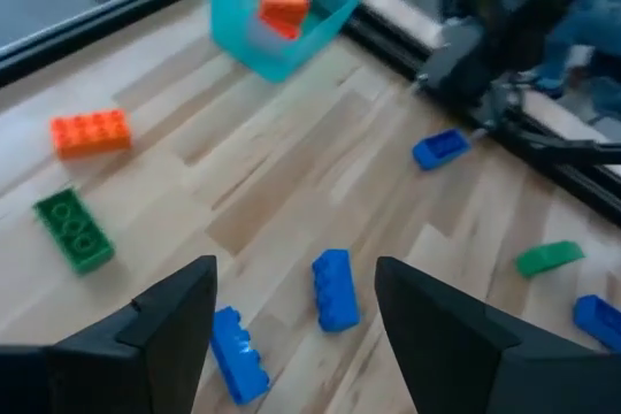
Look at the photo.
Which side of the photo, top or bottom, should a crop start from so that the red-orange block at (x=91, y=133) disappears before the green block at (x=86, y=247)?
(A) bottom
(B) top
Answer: (B) top
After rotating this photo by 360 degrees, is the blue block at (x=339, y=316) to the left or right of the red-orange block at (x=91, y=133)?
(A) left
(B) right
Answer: (B) right
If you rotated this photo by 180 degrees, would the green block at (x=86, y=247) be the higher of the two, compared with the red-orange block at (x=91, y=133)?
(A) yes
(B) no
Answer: (A) yes
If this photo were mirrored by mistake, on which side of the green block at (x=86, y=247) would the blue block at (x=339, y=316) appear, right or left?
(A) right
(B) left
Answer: (B) left
